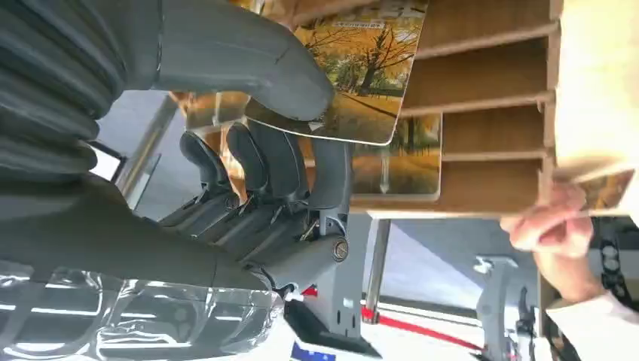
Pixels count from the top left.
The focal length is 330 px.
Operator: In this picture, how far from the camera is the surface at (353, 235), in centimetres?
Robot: 133.3 centimetres
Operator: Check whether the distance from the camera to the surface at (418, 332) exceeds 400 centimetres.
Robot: No
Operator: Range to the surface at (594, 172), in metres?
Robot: 0.331 metres
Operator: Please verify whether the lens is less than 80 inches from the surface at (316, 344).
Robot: Yes
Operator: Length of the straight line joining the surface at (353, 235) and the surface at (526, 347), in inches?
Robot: 41.1 inches
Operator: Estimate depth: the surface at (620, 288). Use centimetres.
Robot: 152.7 centimetres
